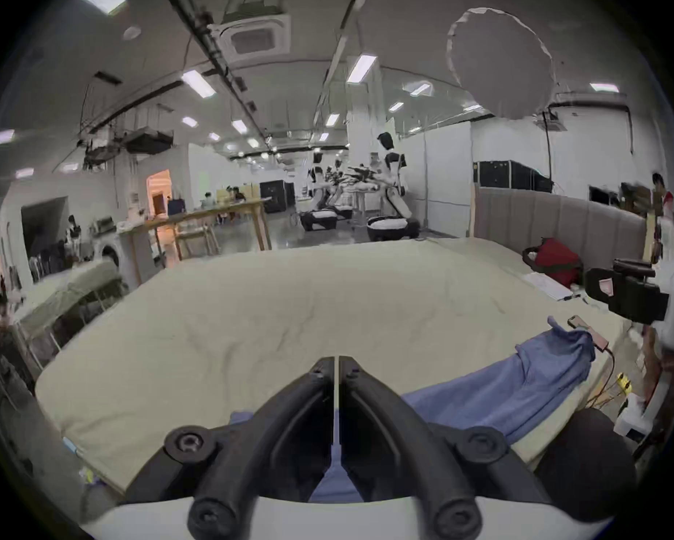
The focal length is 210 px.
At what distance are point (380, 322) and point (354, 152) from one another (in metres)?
6.07

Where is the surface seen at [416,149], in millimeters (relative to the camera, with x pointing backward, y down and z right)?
(-3217, -2225, 1475)

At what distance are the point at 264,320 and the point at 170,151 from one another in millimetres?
7846

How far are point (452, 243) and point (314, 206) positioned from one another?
3227mm

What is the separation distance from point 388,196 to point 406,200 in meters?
1.46

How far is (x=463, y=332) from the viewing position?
0.39 meters

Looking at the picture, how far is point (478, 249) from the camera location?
0.94 m

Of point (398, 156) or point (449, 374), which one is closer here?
point (449, 374)

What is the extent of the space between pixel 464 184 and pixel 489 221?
1.85 m

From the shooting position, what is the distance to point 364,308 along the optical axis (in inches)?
20.53

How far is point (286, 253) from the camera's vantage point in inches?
41.08

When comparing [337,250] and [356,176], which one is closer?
[337,250]

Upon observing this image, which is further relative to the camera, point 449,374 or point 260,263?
point 260,263

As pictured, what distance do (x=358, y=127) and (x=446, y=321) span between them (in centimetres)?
636.0

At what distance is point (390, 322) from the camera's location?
0.46m

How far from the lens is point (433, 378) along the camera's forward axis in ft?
0.96

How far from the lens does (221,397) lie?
0.876 feet

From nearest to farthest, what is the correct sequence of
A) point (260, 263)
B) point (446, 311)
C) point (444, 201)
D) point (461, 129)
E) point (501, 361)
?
1. point (501, 361)
2. point (446, 311)
3. point (260, 263)
4. point (461, 129)
5. point (444, 201)

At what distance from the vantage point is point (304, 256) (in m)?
0.99

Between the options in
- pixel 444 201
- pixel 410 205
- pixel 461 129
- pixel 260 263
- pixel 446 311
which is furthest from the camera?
pixel 410 205

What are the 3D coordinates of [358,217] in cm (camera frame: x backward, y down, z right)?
(-487.4, -126.6, 52.9)

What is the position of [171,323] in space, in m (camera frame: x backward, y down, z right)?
(-0.461, 0.155, -0.478)

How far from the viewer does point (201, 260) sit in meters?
1.03
